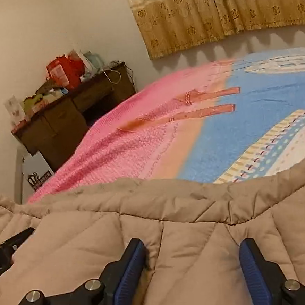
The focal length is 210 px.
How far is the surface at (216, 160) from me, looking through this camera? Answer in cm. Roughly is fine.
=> 25
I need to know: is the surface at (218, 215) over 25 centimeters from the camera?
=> no
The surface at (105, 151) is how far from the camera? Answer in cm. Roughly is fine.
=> 39
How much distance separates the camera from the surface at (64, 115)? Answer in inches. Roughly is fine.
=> 60
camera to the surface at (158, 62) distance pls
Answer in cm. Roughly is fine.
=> 198
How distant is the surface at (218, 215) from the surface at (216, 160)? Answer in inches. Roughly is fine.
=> 5
